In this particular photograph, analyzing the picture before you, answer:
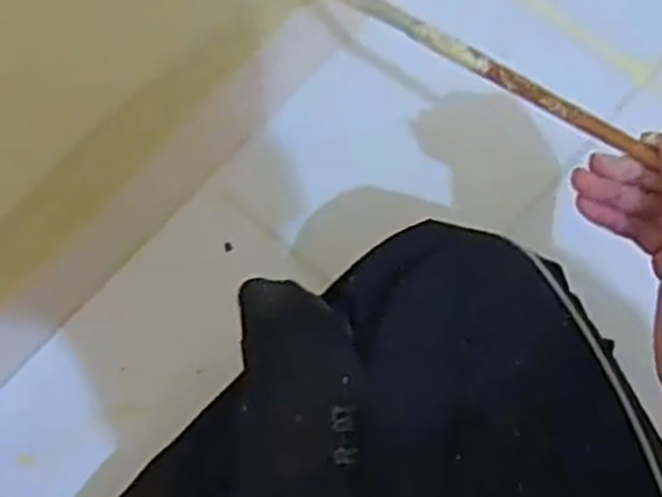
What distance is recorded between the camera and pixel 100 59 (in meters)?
0.50

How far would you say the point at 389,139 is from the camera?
69.2 cm

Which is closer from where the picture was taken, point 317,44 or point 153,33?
point 153,33

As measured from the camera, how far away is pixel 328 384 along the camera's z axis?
482 millimetres

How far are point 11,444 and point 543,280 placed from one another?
1.301 feet

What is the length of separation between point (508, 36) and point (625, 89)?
0.10 meters

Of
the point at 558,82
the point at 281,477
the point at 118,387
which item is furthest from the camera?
the point at 558,82

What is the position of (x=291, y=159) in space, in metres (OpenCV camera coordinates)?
(-0.032, -0.073, 0.692)

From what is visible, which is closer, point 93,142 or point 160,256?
point 93,142

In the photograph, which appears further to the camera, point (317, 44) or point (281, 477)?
point (317, 44)

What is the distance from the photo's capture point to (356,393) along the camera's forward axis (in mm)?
480

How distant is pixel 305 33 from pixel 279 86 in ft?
0.17

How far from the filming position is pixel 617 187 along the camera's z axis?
1.383ft

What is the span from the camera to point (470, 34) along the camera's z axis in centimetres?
70.6

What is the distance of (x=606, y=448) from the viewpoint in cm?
46.7

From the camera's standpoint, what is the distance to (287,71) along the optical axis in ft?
2.29

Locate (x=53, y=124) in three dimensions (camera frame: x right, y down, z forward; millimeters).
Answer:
(-160, -72, 491)

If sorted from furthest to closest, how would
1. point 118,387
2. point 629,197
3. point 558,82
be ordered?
point 558,82 > point 118,387 > point 629,197

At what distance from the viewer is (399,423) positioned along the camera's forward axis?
47.5cm

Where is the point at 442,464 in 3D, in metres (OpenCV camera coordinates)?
(0.061, 0.119, 0.469)

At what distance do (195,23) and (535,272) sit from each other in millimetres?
257

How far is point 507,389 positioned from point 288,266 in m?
0.24

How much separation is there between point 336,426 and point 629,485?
0.530ft
